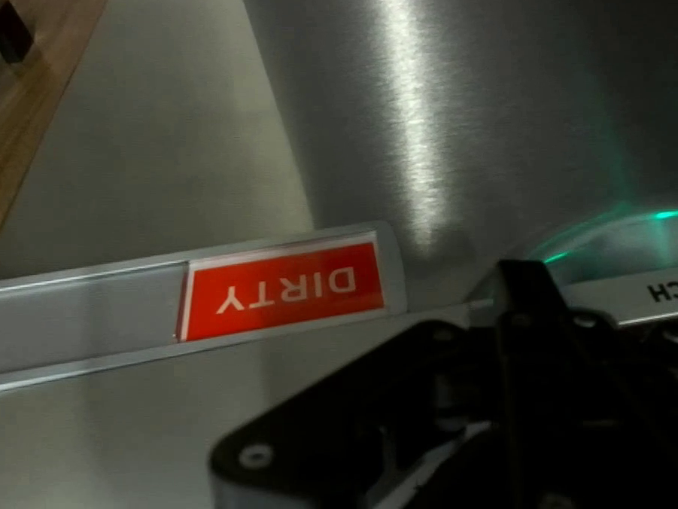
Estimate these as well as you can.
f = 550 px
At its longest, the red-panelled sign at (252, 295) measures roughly 77 mm.
